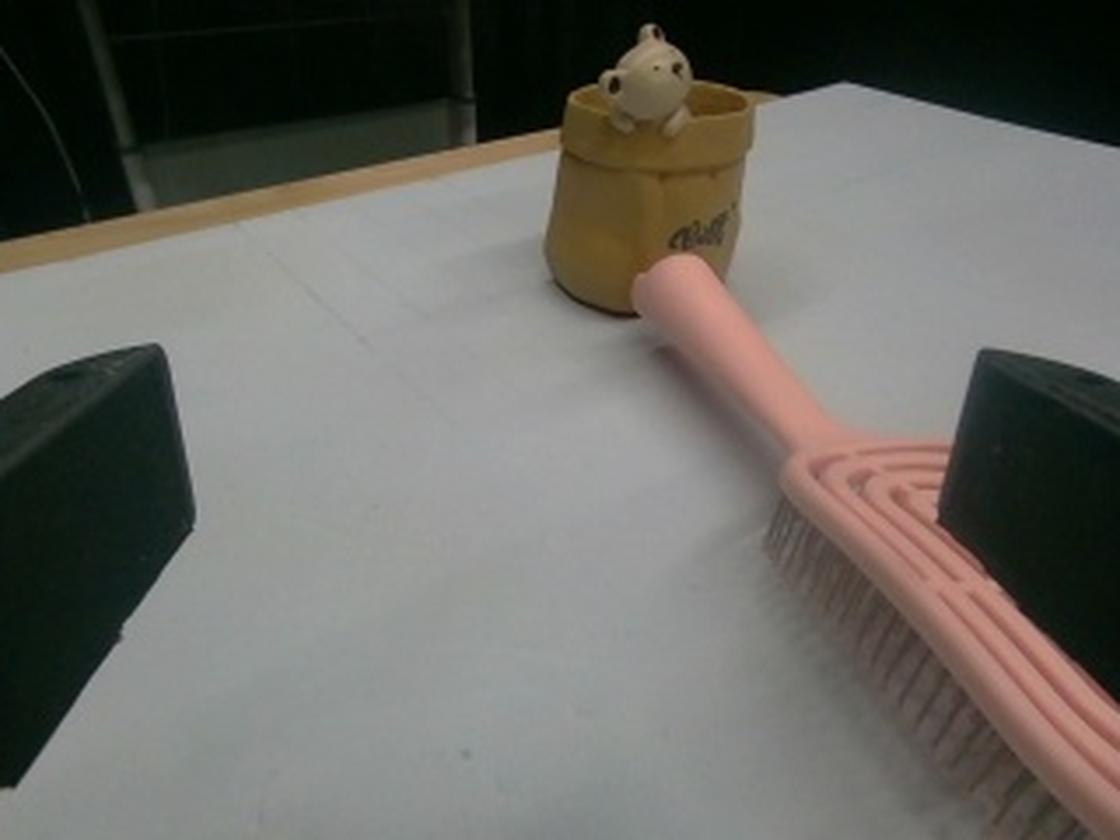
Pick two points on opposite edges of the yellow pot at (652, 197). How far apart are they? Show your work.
Real size ≈ 7.1 cm
Edge pixels: (563, 158), (739, 186)
Apparent size = √((739 - 563)² + (186 - 158)²) = 178 px
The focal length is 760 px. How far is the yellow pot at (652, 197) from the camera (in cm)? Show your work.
Depth = focal length · real size / apparent size = 760 · 7.1 / 178 = 30.3 cm
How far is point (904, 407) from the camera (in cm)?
26.4
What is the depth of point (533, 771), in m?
0.157
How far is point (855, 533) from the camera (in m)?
0.171
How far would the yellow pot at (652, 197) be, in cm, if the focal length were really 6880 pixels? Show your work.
Depth = focal length · real size / apparent size = 6880 · 7.1 / 178 = 274.4 cm
